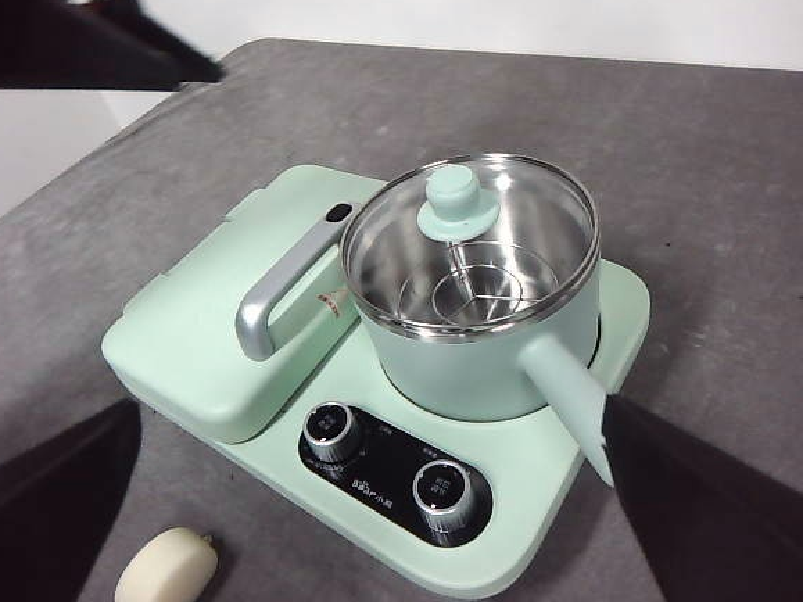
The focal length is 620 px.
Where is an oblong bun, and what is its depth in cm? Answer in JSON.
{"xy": [167, 568], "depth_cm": 39.1}
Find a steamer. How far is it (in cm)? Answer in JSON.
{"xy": [470, 354], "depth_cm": 34.1}
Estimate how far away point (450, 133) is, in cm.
72.0
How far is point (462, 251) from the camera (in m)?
0.41
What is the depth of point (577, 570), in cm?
36.6
